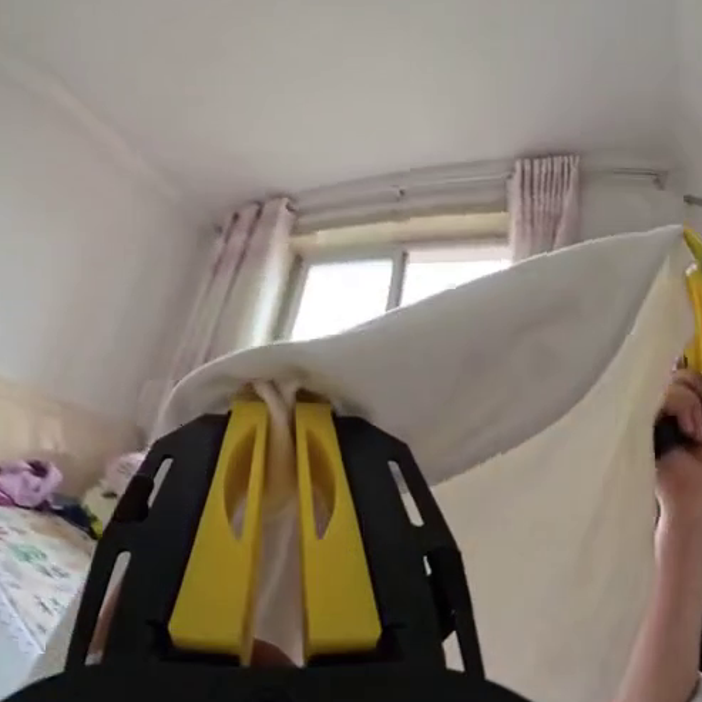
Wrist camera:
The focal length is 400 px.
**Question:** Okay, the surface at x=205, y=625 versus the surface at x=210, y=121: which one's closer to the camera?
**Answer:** the surface at x=205, y=625

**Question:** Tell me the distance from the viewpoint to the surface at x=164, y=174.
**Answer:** 2.77 metres

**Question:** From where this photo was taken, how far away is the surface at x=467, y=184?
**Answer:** 2.58 metres

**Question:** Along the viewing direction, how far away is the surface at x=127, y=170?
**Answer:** 2.47 metres

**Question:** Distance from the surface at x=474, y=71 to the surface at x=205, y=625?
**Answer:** 2.59 metres

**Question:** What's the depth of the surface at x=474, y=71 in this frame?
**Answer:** 1.93 metres

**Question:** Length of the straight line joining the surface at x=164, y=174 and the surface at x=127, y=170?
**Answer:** 0.35 metres

